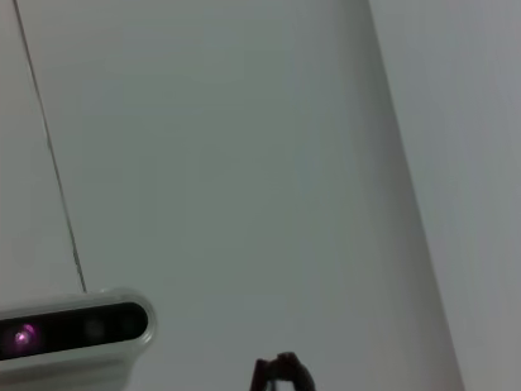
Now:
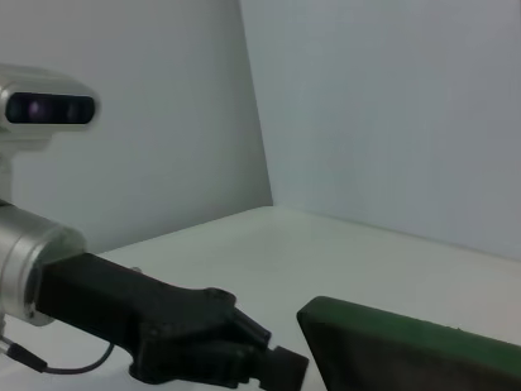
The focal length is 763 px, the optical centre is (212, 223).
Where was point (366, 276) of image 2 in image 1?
out of view
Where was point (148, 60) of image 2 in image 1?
[337, 307]
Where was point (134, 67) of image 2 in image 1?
[323, 316]
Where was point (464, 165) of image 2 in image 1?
out of view
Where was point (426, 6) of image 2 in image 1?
out of view
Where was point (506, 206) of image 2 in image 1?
out of view
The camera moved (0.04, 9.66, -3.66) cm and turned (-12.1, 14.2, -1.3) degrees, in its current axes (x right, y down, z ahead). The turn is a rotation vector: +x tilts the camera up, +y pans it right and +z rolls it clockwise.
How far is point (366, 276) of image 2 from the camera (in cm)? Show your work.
Match in image 1: out of view, so can't triangulate
Estimated depth ~ 65.4 cm
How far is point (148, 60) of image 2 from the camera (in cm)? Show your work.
Match in image 1: (337, 307)
Lens distortion: small
Without the rotation = (337, 307) rotated by (12.1, -14.2, 1.3) degrees = (146, 145)
Disparity in y = 145 - 60 = 85 px
Pixels from centre = 145 - 223 = -78 px
Depth = (focal length * move down - pixels from centre * move ahead) / disparity = (763 * 9.66 - (-78) * (-3.66)) / 85 = (7370.58 - 285.48) / 85 = 7085.1 / 85 = 83.4 cm
